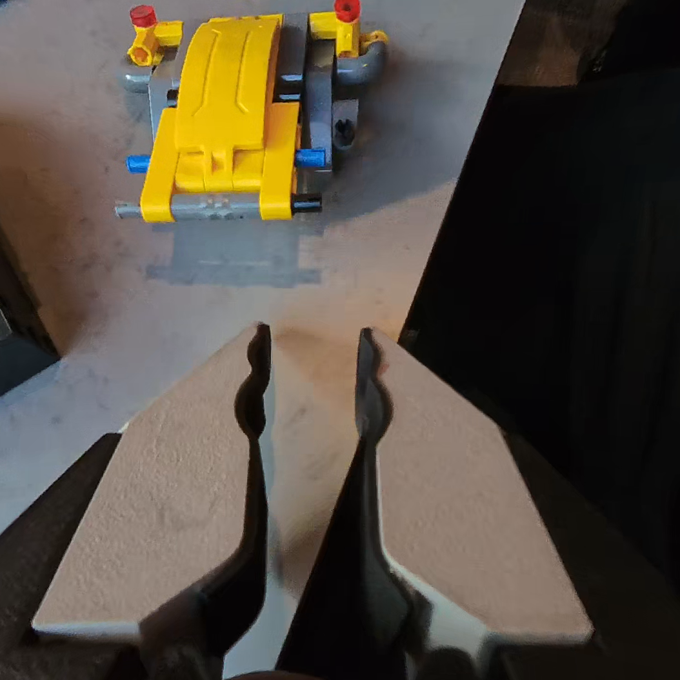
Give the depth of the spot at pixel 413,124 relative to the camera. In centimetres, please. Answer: Estimated at 18.1 centimetres.
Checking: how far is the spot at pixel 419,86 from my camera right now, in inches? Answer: Its depth is about 7.3 inches.
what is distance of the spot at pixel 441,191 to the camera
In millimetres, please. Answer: The camera is 172 millimetres from the spot at pixel 441,191.
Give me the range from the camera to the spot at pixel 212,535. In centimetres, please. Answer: Close to 7.2 centimetres.
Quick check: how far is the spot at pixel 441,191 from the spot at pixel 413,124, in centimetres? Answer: roughly 2.7 centimetres
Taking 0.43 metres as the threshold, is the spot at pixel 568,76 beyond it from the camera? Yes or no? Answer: yes
